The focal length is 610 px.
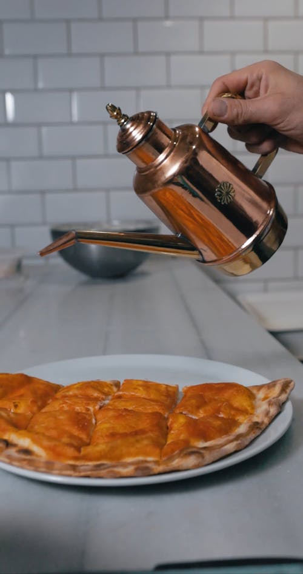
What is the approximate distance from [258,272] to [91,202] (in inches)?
24.4

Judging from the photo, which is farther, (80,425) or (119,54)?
(119,54)

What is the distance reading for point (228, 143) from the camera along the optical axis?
205 cm

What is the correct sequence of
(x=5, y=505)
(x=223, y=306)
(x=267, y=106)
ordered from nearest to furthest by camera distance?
(x=5, y=505), (x=267, y=106), (x=223, y=306)

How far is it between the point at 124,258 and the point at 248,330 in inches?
23.1

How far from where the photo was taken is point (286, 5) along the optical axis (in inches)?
78.2

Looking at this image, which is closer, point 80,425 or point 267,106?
point 80,425

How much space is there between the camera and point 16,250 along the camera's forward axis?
1.79m

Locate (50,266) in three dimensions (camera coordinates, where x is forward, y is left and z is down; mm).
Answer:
(1982, 326, -66)

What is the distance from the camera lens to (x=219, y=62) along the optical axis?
2.01m

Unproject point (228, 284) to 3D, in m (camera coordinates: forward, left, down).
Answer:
(2.13, -0.27, -0.01)

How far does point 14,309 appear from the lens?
133cm

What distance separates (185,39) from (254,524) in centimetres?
182

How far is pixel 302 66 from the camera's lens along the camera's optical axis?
201cm

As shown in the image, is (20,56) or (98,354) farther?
(20,56)

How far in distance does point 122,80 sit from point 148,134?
139 cm

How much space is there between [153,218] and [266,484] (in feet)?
5.46

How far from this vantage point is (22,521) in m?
0.46

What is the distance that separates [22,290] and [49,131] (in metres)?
0.69

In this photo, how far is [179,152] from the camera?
2.28ft

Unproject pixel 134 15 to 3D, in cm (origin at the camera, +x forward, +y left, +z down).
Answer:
(195, 5, -87)

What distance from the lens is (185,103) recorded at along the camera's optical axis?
6.64 ft

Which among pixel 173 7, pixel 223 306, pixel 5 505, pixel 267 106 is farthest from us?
pixel 173 7
